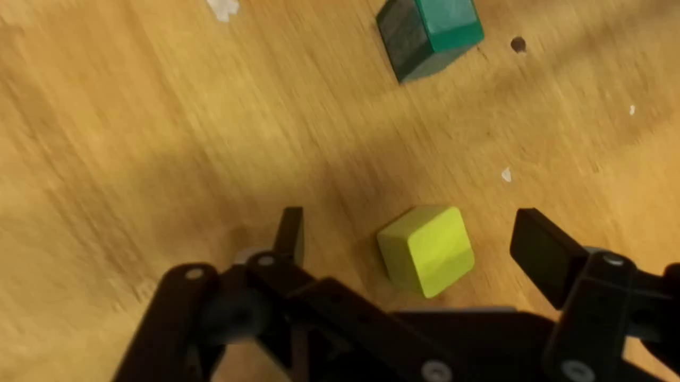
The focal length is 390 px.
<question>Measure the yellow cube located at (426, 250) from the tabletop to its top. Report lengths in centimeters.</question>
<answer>~3.7 centimeters</answer>
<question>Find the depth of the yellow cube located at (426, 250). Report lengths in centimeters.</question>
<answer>~16.4 centimeters</answer>
